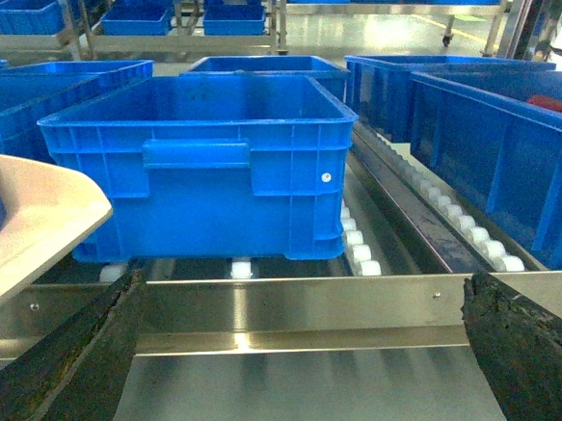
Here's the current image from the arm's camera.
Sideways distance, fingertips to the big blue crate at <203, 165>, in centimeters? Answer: 7.6 cm left
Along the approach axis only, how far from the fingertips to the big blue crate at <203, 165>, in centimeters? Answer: 26.7 cm
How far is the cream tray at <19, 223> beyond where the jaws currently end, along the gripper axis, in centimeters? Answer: 17.5 cm
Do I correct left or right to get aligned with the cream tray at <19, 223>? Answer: left
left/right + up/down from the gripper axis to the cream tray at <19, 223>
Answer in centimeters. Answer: 21.0 cm left, 10.2 cm down
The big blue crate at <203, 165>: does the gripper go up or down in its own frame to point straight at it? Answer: down
